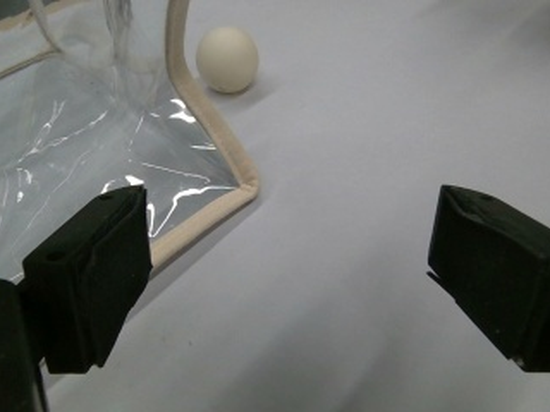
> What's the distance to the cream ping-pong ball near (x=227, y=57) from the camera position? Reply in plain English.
The cream ping-pong ball near (x=227, y=57) appears at a camera distance of 0.224 meters.
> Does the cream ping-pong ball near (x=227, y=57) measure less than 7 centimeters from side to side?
Yes
